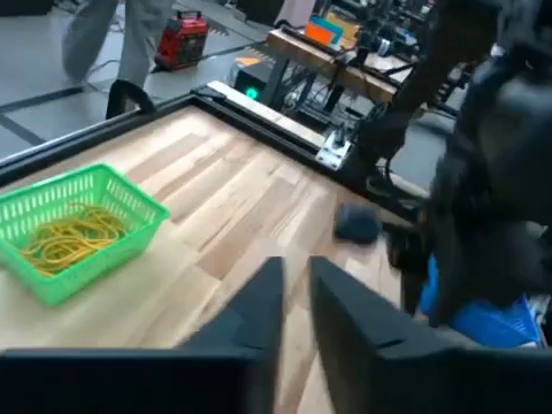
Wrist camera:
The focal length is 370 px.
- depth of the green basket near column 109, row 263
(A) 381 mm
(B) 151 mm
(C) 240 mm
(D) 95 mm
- A
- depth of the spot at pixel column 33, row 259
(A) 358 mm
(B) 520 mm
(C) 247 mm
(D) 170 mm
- A
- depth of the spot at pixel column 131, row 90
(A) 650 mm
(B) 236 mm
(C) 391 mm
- A
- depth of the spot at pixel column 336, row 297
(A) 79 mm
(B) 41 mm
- A
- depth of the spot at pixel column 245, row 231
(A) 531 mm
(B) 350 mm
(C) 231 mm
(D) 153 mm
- A
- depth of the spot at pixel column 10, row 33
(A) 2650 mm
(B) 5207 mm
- A
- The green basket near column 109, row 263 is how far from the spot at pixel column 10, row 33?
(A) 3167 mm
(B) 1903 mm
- A
